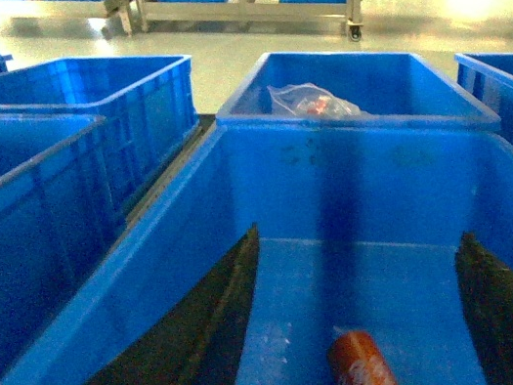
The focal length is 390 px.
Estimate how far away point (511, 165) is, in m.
0.387
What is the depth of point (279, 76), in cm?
89.3
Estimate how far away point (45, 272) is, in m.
0.391
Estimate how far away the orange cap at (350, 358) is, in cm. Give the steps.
Physical size ≈ 4.7 cm
Opposite edges: (328, 358), (384, 358)
Size in the image = 384 - 328 = 56 px
Distance = focal length * physical size / size in the image = 390 * 4.7 / 56 = 32.7 cm
